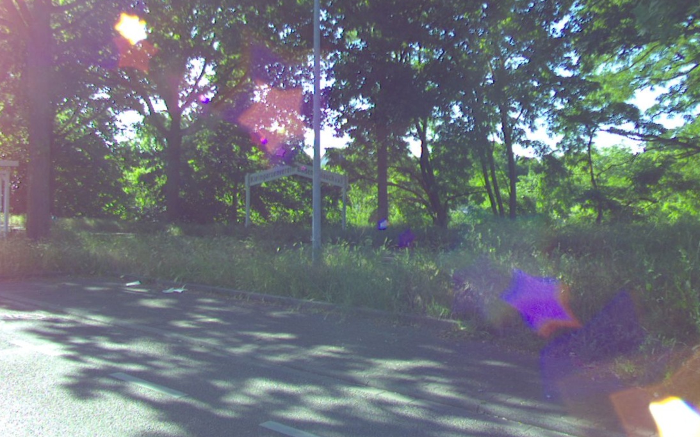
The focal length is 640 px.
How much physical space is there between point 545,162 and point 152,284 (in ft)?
43.9

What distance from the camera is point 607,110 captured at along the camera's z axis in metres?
21.3

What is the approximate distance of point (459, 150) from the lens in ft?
64.3

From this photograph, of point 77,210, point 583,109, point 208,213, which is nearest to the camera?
point 583,109

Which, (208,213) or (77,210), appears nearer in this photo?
(208,213)

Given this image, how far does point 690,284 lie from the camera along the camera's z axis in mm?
5791

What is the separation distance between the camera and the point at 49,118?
13373 mm

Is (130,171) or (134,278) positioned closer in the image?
(134,278)

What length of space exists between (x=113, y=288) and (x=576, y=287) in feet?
25.0

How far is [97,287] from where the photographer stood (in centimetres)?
1093

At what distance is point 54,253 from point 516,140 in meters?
15.1

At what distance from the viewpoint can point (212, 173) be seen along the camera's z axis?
26.3 metres

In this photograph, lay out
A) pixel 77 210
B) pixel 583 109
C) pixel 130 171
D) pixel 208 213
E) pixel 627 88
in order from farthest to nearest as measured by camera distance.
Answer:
pixel 130 171 > pixel 77 210 > pixel 627 88 > pixel 208 213 > pixel 583 109

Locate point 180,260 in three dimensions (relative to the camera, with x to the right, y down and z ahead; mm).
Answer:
(-3197, 764, 11962)

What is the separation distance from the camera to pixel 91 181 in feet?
105

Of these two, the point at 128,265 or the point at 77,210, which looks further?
the point at 77,210

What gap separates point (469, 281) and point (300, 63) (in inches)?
692

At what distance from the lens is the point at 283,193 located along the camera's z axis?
1125 inches

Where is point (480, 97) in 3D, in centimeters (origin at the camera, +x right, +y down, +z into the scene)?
(314, -286, 1548)

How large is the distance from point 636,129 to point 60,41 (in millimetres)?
18769

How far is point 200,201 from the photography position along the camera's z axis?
26.6 meters

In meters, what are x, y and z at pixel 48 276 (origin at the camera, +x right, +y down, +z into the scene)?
(-5.58, 1.03, 11.68)

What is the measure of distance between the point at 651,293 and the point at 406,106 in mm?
7878
